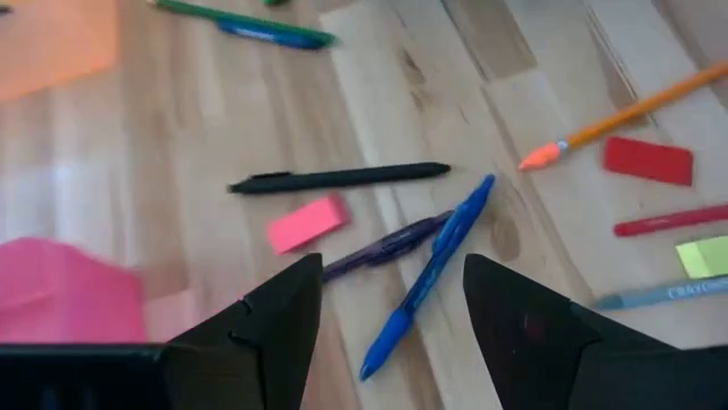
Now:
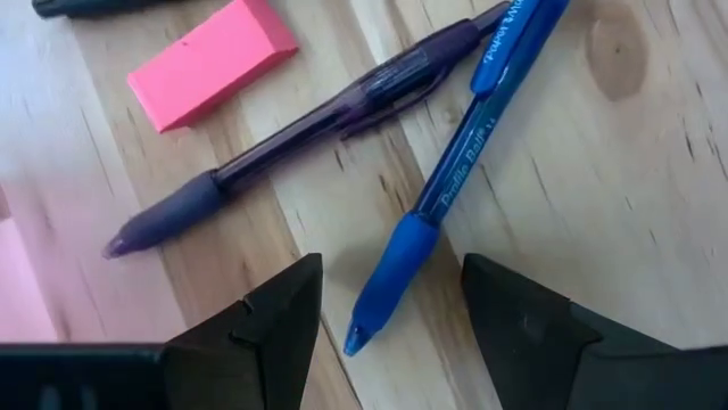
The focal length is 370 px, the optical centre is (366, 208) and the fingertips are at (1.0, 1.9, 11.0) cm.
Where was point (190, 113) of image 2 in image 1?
[294, 247]
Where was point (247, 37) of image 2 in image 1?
[325, 215]
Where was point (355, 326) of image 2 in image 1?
[366, 365]
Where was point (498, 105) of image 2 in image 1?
[443, 260]
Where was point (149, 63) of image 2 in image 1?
[279, 222]
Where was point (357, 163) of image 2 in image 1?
[375, 280]
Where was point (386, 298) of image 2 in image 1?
[383, 351]
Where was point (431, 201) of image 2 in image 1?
[409, 303]
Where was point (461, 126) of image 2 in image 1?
[425, 268]
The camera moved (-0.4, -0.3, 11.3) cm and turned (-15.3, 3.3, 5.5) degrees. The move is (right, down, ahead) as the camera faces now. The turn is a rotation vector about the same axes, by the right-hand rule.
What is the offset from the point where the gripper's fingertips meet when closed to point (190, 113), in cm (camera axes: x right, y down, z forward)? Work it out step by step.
In image 1: (294, 247)
Lens distortion: small
With the camera's turn undone = (294, 247) rotated by (15.3, -3.3, -5.5) degrees = (270, 155)
Parallax in x = 270 − 190 = 80 px
Pixels from centre = 270 − 366 = -96 px
Depth = (focal length × move right − pixels from centre × move ahead) ÷ parallax = (370 × (-0.4) − (-96) × 11.3) ÷ 80 = (-148 − (-1084.8)) ÷ 80 = 936.8 ÷ 80 = 11.7 cm
Right of the camera = (x − centre x) × depth ÷ focal length = (190 − 366) × 11.7 ÷ 370 = -5.6 cm
Down from the camera = (y − centre y) × depth ÷ focal length = (113 − 208) × 11.7 ÷ 370 = -3.0 cm
Offset = (right, down, depth) − fingertips = (-5.6, -3.0, 11.7) − (1.0, 1.9, 11.0) = (-6.6, -4.9, 0.7) cm
Between the fingers? no
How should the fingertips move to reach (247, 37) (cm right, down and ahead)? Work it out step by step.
In image 1: (325, 215)
Lens distortion: small
With the camera's turn undone = (325, 215) rotated by (15.3, -3.3, -5.5) degrees = (298, 119)
Parallax in y = 119 − 37 = 82 px
Pixels from centre = 119 − 208 = -89 px
Depth = (focal length × move down − pixels from centre × move ahead) ÷ parallax = (370 × (-0.3) − (-89) × 11.3) ÷ 82 = (-111 − (-1005.7)) ÷ 82 = 894.7 ÷ 82 = 10.9 cm
Right of the camera = (x − centre x) × depth ÷ focal length = (247 − 366) × 10.9 ÷ 370 = -3.5 cm
Down from the camera = (y − centre y) × depth ÷ focal length = (37 − 208) × 10.9 ÷ 370 = -5.0 cm
Offset = (right, down, depth) − fingertips = (-3.5, -5.0, 10.9) − (1.0, 1.9, 11.0) = (-4.5, -6.9, -0.1) cm
Between the fingers? no
